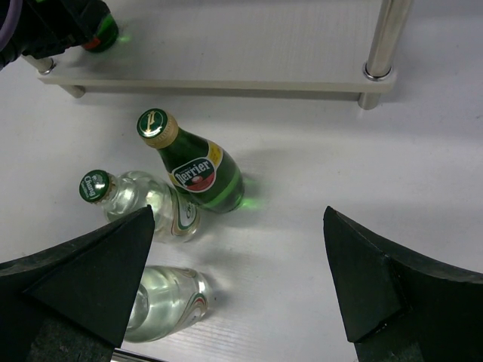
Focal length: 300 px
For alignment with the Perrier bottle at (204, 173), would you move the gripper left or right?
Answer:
left
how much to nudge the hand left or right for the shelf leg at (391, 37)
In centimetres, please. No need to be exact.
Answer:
right: 13 centimetres
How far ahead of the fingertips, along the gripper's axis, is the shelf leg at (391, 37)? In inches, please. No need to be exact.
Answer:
7 inches
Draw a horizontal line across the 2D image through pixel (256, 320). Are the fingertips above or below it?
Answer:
above
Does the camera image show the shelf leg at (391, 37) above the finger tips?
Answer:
yes
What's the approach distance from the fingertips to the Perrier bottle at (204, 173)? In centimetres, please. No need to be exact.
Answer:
10 centimetres
